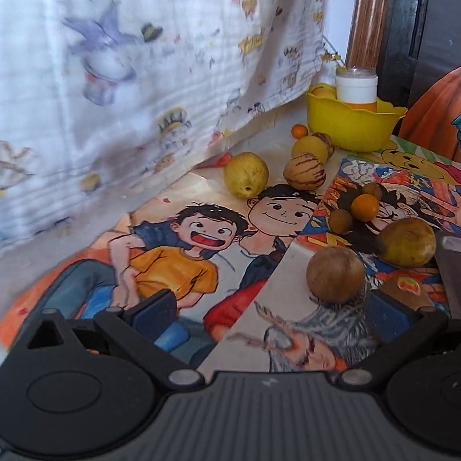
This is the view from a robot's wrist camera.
Someone named the side of the white-lidded jar @ x=357, y=85 that the round yellow fruit @ x=247, y=173 is on and got it right. Which side did they name, right or left? left
If the image is read out row by row starting from the top, is the small brown fruit @ x=335, y=273 reached after the white-lidded jar @ x=357, y=85? yes
Seen from the camera, does reaching the round yellow fruit @ x=247, y=173 from its right put the hand between the small brown fruit @ x=335, y=273 and the round yellow fruit @ x=247, y=173? yes
